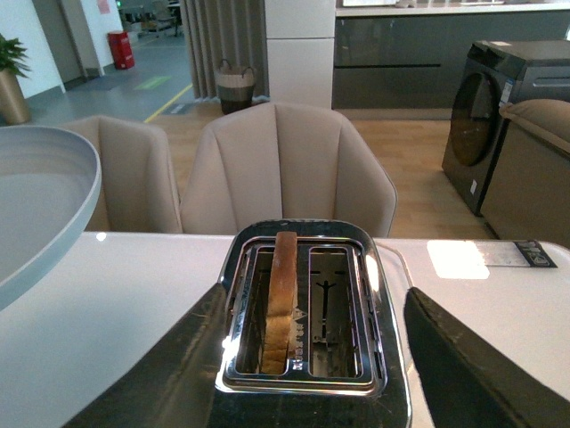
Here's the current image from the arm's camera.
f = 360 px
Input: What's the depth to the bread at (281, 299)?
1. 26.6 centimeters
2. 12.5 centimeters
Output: 1. 26.6 centimeters
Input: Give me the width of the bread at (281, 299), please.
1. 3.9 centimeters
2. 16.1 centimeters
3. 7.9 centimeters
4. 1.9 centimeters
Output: 4. 1.9 centimeters
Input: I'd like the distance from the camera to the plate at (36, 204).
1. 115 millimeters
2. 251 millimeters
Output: 2. 251 millimeters
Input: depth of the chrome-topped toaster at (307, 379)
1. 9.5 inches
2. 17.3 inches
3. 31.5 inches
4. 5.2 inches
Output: 1. 9.5 inches
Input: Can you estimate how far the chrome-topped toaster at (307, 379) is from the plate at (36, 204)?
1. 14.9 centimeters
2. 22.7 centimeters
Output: 2. 22.7 centimeters
